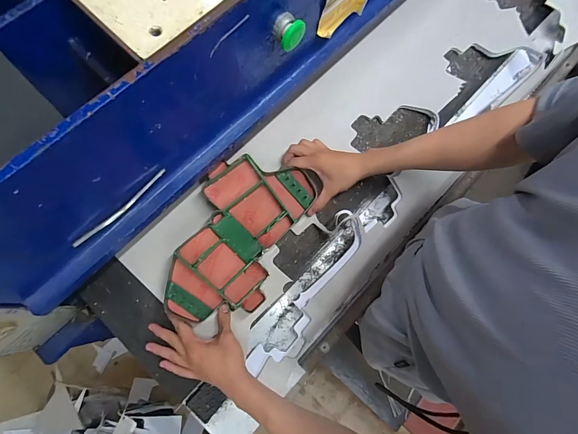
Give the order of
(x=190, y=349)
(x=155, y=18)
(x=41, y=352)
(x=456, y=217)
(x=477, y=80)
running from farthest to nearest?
(x=477, y=80) > (x=41, y=352) > (x=190, y=349) > (x=456, y=217) > (x=155, y=18)

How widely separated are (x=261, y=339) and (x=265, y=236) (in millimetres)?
182

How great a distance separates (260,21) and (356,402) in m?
1.406

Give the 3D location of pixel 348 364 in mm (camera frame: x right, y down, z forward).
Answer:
(246, 608, 1336)

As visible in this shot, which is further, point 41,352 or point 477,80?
point 477,80

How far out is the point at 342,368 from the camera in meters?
1.337

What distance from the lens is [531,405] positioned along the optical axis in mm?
203

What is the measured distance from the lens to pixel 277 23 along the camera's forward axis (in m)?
0.399

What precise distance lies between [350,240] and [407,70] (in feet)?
1.211

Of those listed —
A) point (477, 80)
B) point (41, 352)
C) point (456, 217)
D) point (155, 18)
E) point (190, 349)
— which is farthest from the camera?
point (477, 80)

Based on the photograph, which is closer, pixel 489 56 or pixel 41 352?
pixel 41 352

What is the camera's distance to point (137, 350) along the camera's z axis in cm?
53.5

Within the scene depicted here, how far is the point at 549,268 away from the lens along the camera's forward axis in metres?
0.230

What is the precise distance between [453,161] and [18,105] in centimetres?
54.4

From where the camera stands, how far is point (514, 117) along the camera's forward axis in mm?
429

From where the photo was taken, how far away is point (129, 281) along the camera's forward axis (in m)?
0.557

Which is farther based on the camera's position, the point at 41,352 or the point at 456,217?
the point at 41,352

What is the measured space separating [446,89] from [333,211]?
345mm

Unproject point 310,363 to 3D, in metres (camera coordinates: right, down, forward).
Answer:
(0.035, 0.241, 0.534)

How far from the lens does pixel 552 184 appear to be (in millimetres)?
269

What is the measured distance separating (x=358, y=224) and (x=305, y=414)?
0.302 m

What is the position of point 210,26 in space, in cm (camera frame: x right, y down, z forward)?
(-7.7, -18.7, 31.9)

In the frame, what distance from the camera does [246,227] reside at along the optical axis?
1.843 ft
